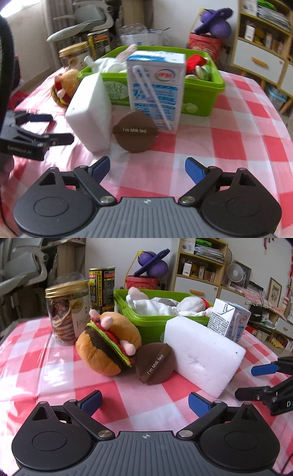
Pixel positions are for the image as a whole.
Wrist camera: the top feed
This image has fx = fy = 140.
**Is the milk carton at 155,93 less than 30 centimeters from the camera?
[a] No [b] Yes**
[b]

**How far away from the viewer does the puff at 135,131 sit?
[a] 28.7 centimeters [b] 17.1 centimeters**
[b]

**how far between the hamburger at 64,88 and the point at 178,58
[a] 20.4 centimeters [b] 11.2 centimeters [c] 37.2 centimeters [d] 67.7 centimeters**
[a]

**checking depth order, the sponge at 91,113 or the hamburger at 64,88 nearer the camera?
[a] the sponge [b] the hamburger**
[a]

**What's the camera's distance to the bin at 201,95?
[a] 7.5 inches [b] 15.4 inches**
[a]

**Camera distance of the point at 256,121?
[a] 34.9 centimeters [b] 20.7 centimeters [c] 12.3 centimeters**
[b]

